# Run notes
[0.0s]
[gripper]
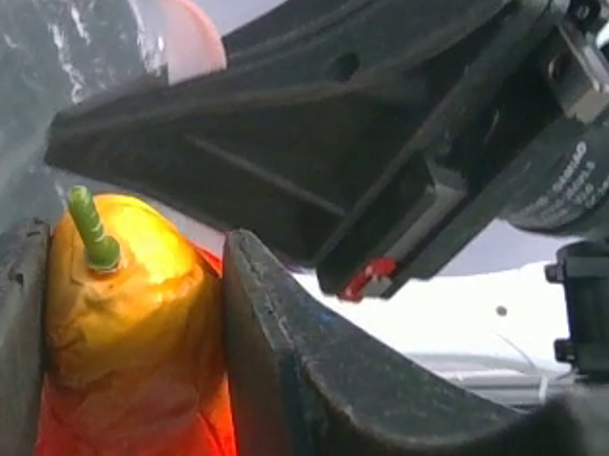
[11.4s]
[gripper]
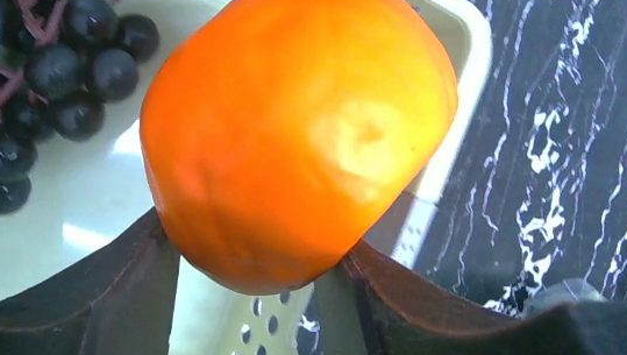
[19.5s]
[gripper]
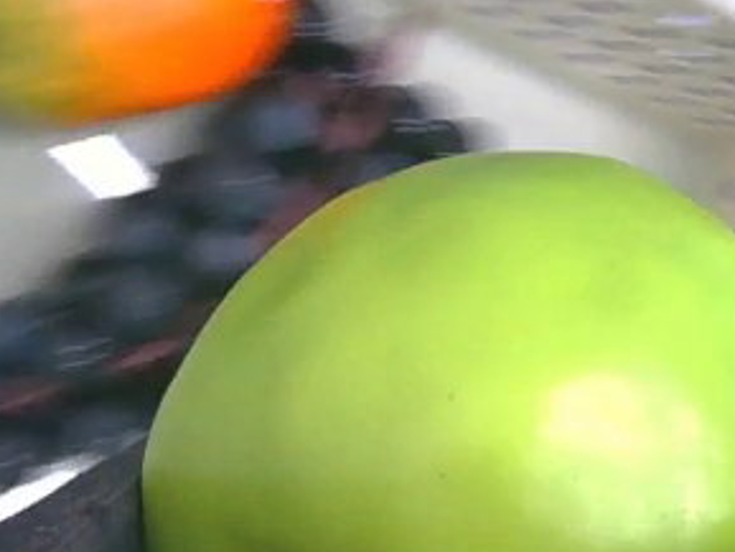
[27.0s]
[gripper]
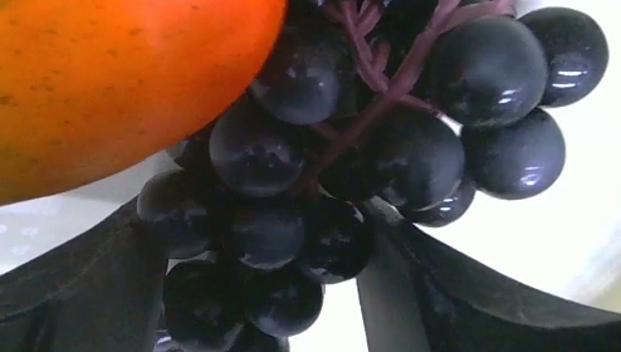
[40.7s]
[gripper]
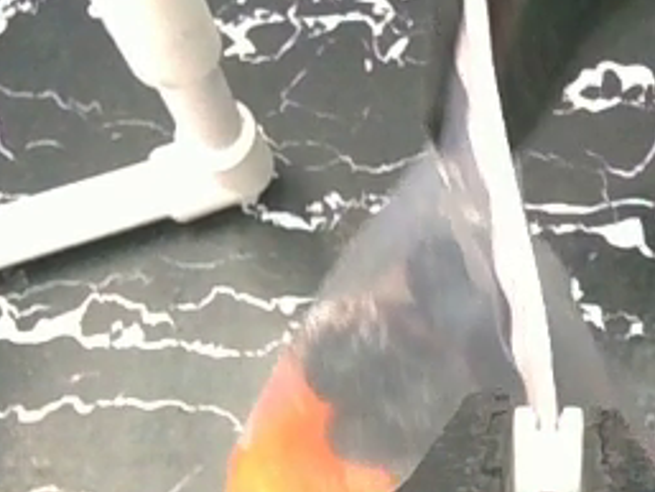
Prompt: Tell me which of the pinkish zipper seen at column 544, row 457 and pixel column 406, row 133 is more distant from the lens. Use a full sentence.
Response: Of the pinkish zipper seen at column 544, row 457 and pixel column 406, row 133, the one sitting further away is pixel column 406, row 133.

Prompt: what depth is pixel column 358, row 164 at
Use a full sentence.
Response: The camera sees pixel column 358, row 164 at a depth of 0.526 m.

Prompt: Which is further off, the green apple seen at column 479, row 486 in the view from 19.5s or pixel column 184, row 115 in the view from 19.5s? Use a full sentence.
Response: For the green apple seen at column 479, row 486 in the view from 19.5s versus pixel column 184, row 115 in the view from 19.5s, the deeper object is pixel column 184, row 115 in the view from 19.5s.

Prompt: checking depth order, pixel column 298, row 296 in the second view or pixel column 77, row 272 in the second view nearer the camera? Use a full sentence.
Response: Between pixel column 298, row 296 in the second view and pixel column 77, row 272 in the second view, the one closer to the camera is pixel column 77, row 272 in the second view.

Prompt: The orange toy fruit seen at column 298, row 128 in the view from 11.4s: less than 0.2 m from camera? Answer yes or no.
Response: Yes

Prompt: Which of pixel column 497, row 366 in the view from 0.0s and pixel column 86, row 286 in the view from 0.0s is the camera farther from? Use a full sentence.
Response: For pixel column 497, row 366 in the view from 0.0s versus pixel column 86, row 286 in the view from 0.0s, the deeper object is pixel column 497, row 366 in the view from 0.0s.

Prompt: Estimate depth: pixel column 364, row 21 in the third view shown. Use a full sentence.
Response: Pixel column 364, row 21 in the third view shown sits 0.299 m from the camera.

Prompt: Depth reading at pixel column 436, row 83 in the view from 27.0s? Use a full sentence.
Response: The distance between the lens and pixel column 436, row 83 in the view from 27.0s is 0.096 m.

